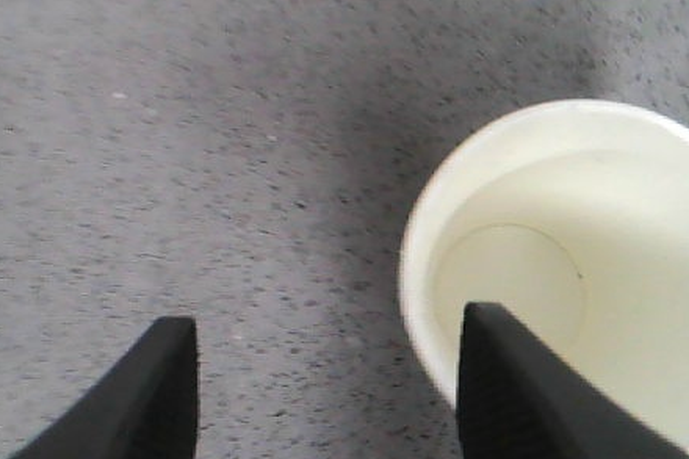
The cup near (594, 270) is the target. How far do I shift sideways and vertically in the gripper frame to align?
Right 9.6 centimeters and down 6.3 centimeters
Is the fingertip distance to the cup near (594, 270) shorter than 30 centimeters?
Yes
